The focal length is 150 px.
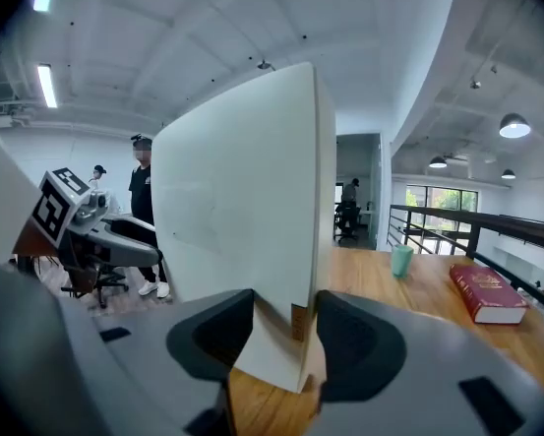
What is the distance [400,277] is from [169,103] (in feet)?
17.27

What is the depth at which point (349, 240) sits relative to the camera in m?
3.36

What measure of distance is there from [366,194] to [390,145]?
2577 millimetres

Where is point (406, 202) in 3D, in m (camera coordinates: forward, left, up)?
(4.204, -4.968, 0.597)

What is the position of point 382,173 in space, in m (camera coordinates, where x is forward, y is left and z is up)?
(2.157, -1.940, 0.798)

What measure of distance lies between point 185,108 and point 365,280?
16.689ft

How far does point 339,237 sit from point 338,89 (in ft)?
11.48

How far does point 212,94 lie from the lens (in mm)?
2740

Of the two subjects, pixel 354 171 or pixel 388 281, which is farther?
pixel 354 171

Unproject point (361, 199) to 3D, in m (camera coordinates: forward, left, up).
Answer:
(4.439, -3.006, 0.640)

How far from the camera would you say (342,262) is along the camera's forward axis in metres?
0.56

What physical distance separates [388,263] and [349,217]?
287.5 centimetres

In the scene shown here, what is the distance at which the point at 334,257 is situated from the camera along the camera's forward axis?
61.4 centimetres

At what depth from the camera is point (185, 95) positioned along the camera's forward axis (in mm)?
2811

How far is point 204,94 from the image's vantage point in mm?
2790

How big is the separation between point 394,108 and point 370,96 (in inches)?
27.03

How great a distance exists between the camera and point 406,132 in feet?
4.91

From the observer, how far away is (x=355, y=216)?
294.7 cm

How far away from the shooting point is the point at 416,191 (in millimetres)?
3965
